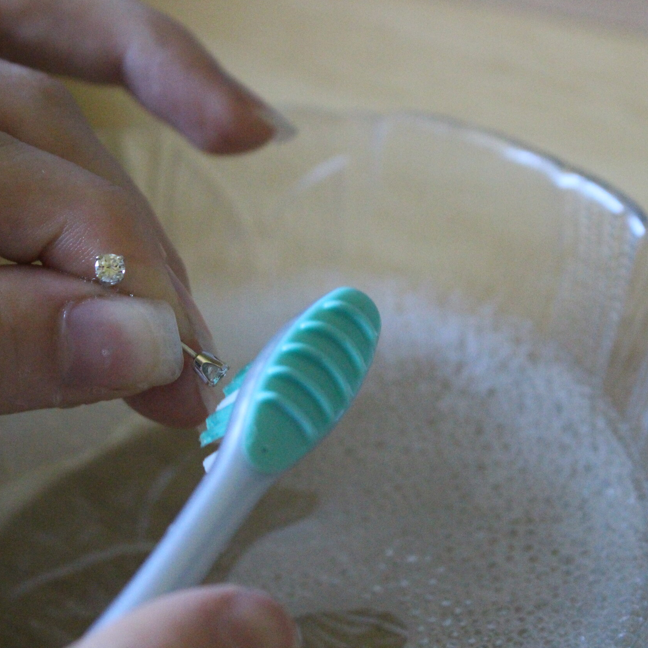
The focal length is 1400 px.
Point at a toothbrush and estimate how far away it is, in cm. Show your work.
Position in the image: (263, 436)
Opposite edges: (91, 631), (365, 296)
Apparent size = √((365 − 91)² + (631 − 296)²) = 433 px
Actual size ≈ 5.6 cm
Depth = focal length × actual size / apparent size = 1400 × 5.6 / 433 = 18.1 cm
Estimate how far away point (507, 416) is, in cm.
26.4
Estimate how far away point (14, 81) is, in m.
0.228
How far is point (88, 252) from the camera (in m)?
0.196
